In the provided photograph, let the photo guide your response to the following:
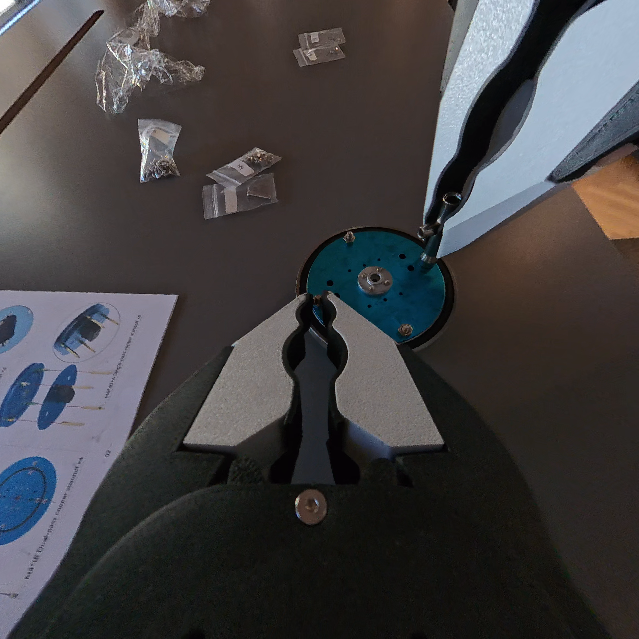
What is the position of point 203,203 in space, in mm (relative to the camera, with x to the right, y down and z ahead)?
(-103, -103, 237)

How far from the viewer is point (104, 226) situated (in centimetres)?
23.6

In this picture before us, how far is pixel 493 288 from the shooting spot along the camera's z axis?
182mm

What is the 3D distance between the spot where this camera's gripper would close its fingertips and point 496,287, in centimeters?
12.5

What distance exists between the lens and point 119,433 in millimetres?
156

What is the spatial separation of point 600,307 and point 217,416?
0.231 m

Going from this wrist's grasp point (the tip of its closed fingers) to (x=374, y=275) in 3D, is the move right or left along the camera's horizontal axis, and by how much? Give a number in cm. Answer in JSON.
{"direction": "right", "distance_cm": 3.4}

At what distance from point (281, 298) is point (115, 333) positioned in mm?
117

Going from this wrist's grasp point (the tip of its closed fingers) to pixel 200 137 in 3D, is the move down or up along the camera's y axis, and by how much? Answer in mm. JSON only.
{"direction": "up", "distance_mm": 180}

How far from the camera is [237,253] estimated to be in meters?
0.211

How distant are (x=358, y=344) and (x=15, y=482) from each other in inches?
8.06

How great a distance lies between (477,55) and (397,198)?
0.425 ft

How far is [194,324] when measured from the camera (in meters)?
0.185

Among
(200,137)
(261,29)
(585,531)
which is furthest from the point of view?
(261,29)

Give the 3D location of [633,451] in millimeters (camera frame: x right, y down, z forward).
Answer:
(158, 66, 134)

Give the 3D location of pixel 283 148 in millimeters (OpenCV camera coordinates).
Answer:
(-36, -170, 267)

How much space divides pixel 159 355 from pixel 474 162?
0.207 metres

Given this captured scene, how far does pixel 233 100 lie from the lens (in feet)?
1.036

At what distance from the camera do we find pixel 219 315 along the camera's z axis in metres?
0.187

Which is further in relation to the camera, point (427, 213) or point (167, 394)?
point (167, 394)

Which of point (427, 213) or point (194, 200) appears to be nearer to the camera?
point (427, 213)

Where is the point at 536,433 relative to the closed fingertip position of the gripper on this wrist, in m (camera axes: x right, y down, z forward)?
(0.115, 0.074, -0.012)

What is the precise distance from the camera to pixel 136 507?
54 mm

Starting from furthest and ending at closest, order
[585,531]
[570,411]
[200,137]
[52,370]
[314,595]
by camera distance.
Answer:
[200,137] → [52,370] → [570,411] → [585,531] → [314,595]

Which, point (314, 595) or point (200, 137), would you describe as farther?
point (200, 137)

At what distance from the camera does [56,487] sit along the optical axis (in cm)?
14.5

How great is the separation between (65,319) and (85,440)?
9.4 centimetres
